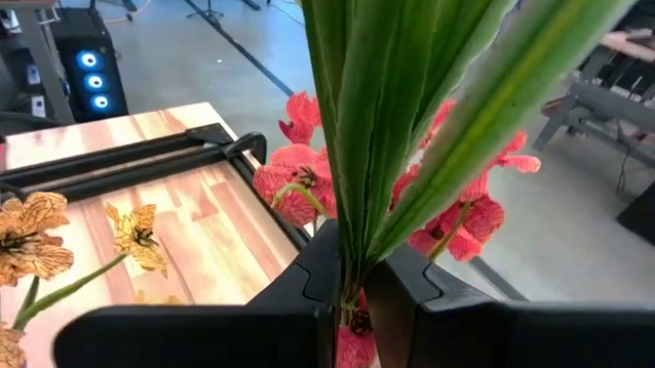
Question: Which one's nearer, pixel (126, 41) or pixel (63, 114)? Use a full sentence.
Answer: Weighing pixel (126, 41) against pixel (63, 114) for camera distance, the nearer is pixel (63, 114).

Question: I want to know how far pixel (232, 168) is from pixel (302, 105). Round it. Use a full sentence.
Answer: A straight line from pixel (232, 168) to pixel (302, 105) would be 0.4 metres long.

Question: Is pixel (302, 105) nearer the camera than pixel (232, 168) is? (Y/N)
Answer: Y.

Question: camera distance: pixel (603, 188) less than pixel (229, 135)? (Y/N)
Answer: N.

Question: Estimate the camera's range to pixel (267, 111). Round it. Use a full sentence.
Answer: Pixel (267, 111) appears at a camera distance of 2.2 metres.

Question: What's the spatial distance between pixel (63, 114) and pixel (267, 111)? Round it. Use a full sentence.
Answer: The Euclidean distance from pixel (63, 114) to pixel (267, 111) measures 1.2 metres.

